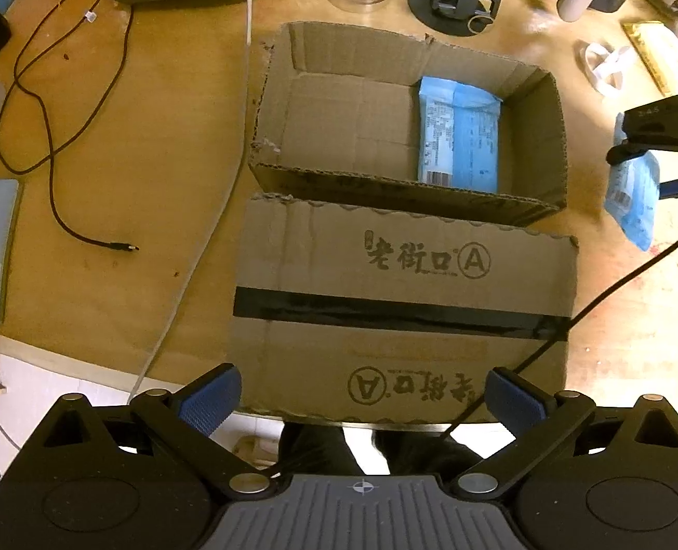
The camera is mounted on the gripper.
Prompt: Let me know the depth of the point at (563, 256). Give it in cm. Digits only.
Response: 23.3

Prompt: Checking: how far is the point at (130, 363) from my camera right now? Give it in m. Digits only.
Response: 0.296

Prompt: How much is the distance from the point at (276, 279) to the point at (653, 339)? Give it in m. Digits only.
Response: 0.404

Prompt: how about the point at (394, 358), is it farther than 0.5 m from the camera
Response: No

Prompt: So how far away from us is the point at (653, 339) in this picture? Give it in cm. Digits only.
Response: 32.2

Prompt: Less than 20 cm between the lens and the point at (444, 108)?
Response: No

